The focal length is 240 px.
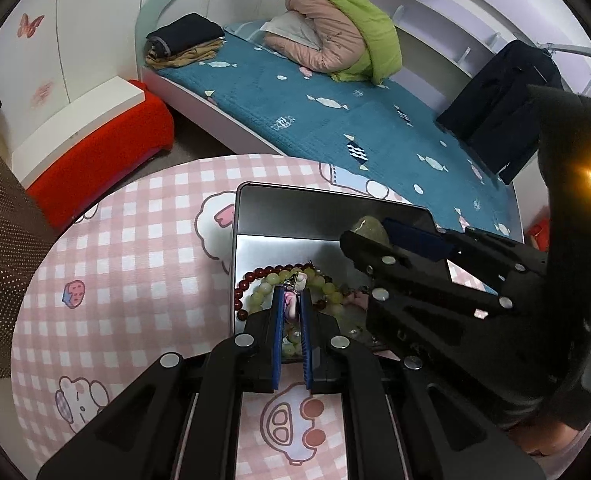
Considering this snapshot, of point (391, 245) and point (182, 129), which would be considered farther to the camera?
point (182, 129)

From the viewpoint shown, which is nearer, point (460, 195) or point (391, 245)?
point (391, 245)

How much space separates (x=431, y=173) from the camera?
0.808 m

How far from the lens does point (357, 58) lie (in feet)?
2.770

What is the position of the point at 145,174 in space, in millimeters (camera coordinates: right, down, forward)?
(-692, -297, 914)

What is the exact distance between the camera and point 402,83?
1198 millimetres

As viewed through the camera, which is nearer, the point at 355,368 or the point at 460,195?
the point at 355,368

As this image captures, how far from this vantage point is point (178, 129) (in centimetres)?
106.6

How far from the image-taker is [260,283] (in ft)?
0.527

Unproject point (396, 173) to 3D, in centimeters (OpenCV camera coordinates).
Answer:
(33.6, -21.8, 72.5)

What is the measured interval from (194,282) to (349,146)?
696 millimetres

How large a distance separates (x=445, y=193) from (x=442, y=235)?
82.0 cm

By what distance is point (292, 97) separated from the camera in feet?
2.523

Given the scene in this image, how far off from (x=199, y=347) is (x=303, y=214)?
11.6 centimetres

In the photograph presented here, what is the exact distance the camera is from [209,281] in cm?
16.3

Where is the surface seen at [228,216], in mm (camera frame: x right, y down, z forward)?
(-54, -19, 189)

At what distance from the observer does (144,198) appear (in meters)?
0.172

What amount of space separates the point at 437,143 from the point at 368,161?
57.9 cm

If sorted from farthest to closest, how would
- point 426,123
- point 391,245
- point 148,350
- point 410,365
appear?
1. point 426,123
2. point 391,245
3. point 148,350
4. point 410,365

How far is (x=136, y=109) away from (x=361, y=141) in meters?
0.854

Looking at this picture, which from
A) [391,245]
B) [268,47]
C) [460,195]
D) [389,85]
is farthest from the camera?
[389,85]

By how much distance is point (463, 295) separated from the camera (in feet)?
0.249

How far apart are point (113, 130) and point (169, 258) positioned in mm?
837
